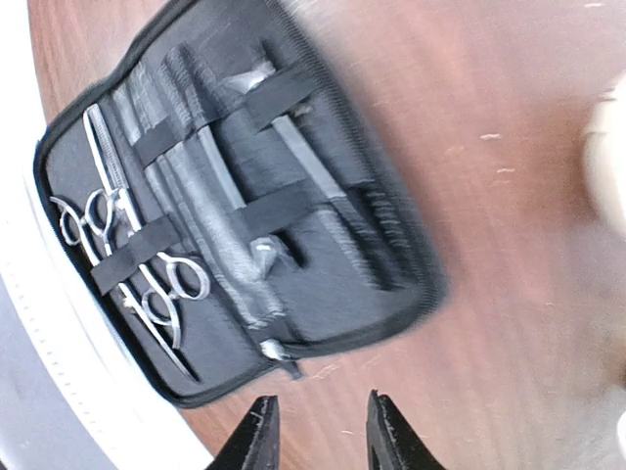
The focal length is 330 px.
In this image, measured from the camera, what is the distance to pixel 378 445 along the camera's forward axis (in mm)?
77

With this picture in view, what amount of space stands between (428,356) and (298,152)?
14.9cm

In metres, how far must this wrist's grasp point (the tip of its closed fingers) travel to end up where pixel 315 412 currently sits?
0.136

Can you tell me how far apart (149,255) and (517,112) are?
0.784ft

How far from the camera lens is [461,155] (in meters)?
0.174

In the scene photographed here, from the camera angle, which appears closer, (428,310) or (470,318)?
(428,310)

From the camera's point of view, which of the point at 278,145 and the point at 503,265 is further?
the point at 503,265

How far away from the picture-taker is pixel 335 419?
20.9 centimetres

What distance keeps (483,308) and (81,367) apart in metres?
0.316

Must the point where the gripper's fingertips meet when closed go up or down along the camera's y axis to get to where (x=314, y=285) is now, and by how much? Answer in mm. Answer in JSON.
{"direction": "up", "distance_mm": 26}

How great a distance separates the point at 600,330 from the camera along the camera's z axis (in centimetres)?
18.5

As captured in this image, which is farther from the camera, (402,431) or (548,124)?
(548,124)

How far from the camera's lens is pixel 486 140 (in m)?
0.171

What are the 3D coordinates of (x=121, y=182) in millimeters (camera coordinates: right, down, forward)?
(-121, -31, 179)

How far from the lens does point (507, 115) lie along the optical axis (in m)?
0.167

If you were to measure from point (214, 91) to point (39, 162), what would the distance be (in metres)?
0.152

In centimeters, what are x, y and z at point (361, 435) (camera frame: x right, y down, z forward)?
(3.2, 14.7, 21.0)

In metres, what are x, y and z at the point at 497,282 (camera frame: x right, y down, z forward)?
(0.112, 0.031, 0.185)

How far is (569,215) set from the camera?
0.571ft

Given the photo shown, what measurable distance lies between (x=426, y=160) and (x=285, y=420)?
0.649 feet

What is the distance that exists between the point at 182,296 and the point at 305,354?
8.1 cm

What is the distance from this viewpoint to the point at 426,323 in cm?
19.2

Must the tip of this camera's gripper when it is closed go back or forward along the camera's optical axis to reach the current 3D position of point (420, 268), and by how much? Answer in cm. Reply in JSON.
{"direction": "forward", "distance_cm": 6.2}

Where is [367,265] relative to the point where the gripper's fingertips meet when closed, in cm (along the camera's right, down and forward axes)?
(2.3, -3.8, 7.0)

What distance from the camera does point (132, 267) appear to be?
185mm

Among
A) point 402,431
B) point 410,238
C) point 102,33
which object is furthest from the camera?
point 102,33

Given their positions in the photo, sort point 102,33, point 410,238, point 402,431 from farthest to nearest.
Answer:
point 102,33
point 410,238
point 402,431
